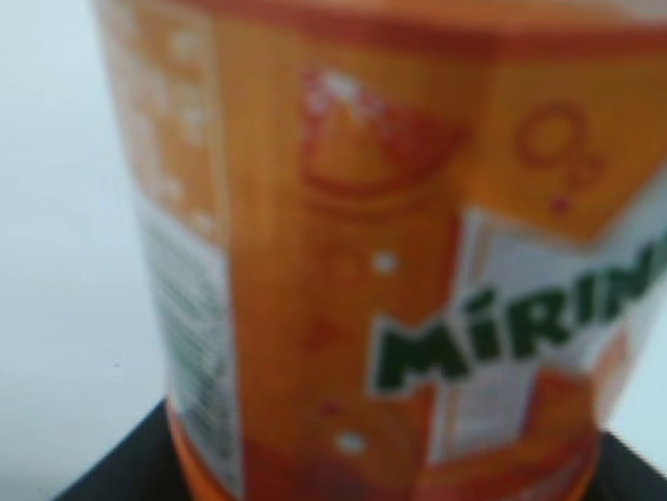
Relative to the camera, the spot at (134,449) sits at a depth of 0.10m.
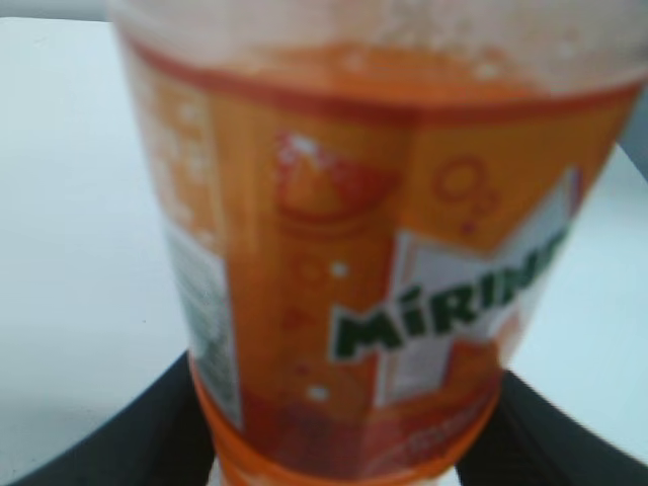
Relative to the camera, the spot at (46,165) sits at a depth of 0.30m.
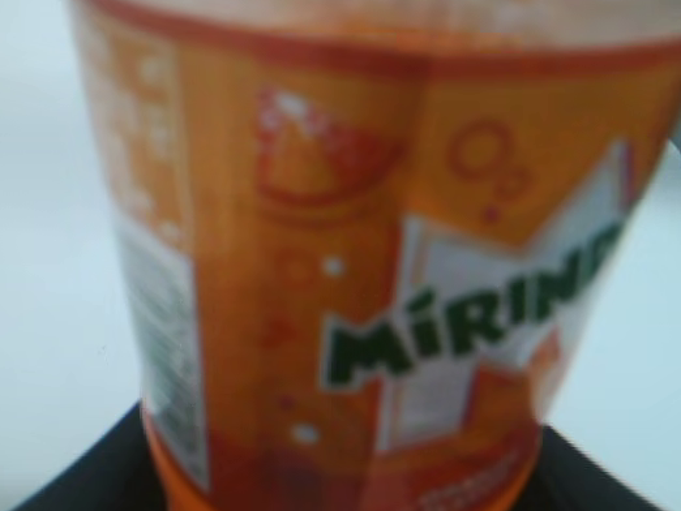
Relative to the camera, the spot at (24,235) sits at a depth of 0.26m.
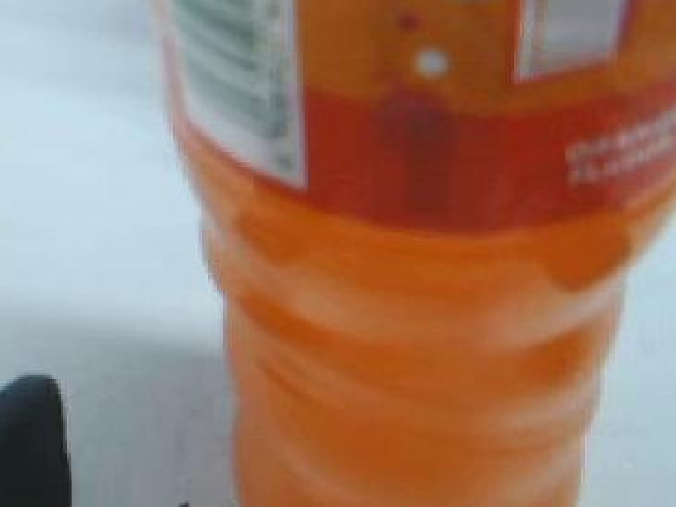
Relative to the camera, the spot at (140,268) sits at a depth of 0.22m.
